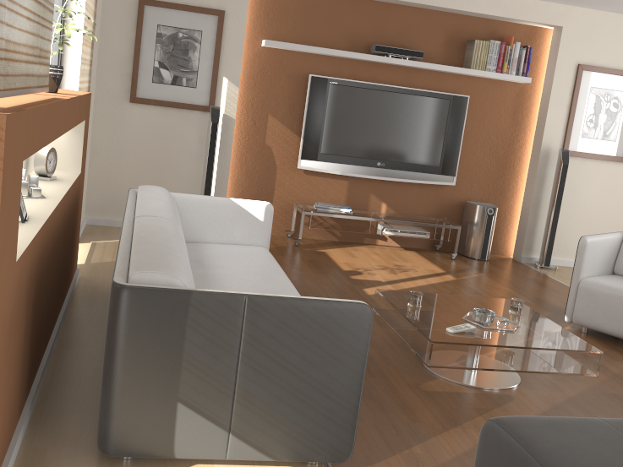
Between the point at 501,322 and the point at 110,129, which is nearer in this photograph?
the point at 501,322

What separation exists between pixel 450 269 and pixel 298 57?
239cm

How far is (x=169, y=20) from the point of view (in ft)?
20.9

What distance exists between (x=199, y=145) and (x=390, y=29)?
2.12 metres

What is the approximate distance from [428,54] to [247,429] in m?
5.31

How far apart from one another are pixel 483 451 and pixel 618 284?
111 inches

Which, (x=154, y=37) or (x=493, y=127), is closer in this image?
(x=154, y=37)

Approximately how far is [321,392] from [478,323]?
1.52 meters

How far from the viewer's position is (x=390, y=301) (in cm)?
413

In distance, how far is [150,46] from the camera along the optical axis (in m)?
6.39

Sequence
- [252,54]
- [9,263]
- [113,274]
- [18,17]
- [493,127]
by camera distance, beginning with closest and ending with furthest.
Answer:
[9,263]
[18,17]
[113,274]
[252,54]
[493,127]

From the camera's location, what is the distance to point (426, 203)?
7481 millimetres

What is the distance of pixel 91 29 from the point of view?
521 cm

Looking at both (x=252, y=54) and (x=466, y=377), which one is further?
(x=252, y=54)

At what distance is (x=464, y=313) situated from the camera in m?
4.09

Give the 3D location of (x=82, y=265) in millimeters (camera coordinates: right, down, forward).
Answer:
(-1591, 223, 5178)

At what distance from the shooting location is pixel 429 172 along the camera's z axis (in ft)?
24.0

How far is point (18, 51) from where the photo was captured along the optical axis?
7.97 feet

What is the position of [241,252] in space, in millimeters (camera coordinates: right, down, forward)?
(-422, 111, 4502)

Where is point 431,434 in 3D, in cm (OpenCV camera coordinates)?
(51, 86, 323)

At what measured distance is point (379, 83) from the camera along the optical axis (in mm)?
7137

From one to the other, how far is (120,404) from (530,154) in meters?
5.99

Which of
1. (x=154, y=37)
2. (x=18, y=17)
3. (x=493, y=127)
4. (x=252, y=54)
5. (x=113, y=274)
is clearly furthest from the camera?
(x=493, y=127)
